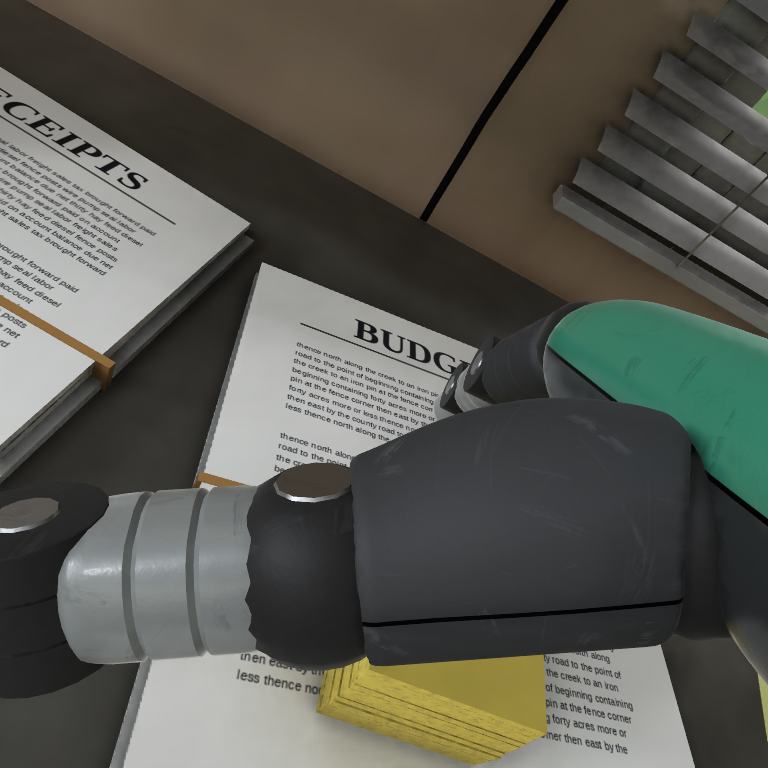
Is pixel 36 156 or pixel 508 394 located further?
pixel 36 156

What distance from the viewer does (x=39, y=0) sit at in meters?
0.475

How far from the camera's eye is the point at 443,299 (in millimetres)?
412

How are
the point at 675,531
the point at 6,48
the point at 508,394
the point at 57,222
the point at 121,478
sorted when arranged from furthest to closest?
the point at 6,48
the point at 57,222
the point at 121,478
the point at 508,394
the point at 675,531

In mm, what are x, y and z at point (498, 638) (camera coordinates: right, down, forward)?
(16, 35, 86)

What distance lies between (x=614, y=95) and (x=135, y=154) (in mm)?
330

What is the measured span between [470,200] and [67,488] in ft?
1.539

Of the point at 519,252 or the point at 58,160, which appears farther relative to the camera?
the point at 519,252

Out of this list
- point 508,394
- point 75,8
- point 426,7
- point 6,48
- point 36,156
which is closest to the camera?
point 508,394

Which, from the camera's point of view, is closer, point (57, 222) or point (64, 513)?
point (64, 513)

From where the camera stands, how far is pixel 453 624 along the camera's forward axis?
85 mm

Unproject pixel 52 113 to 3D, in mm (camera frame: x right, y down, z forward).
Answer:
(-172, -140, 328)

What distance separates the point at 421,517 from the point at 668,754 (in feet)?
0.774

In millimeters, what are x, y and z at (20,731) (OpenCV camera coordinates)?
(-100, 95, 174)

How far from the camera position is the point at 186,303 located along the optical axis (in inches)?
11.75

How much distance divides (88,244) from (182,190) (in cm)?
7.3

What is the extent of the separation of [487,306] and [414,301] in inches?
2.49

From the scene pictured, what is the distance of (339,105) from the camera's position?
0.489m

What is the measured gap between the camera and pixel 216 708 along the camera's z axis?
0.617 feet

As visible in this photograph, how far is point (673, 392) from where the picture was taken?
0.324ft

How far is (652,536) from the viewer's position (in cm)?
8.3

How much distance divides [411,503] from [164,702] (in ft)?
0.458

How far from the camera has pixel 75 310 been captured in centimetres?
25.5
